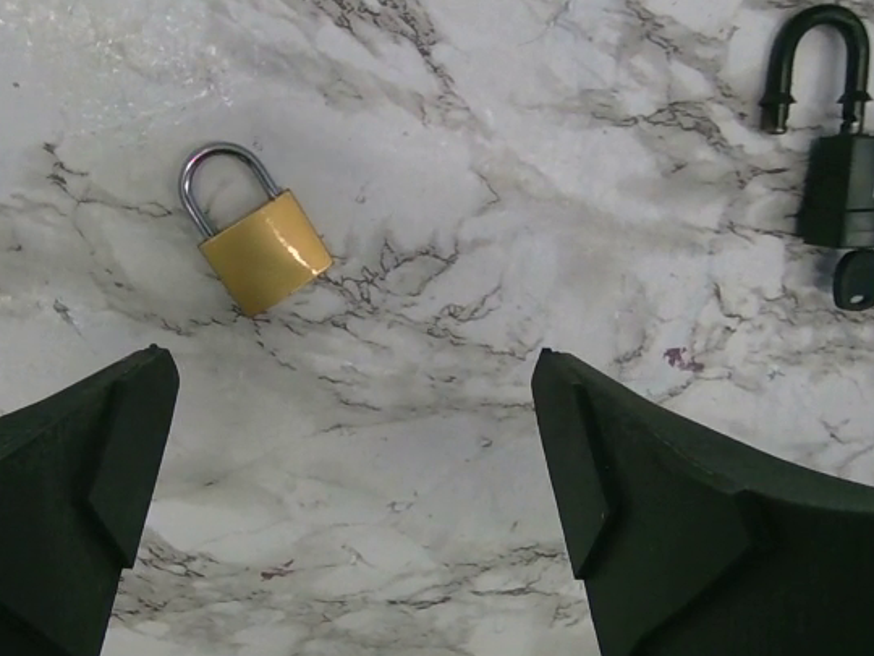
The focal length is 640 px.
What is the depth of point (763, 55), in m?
0.263
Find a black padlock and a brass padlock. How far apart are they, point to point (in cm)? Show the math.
Black padlock: at (847, 212), depth ≈ 26.5 cm
Brass padlock: at (271, 253), depth ≈ 21.6 cm
Difference across the image ≈ 23.5 cm
Depth difference = 26.5 − 21.6 = 4.9 cm
Distance = √(difference across the image² + depth difference²) = √(23.5² + 4.9²) = 24.0 cm
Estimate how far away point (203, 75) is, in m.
0.209
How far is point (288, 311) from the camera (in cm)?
23.7
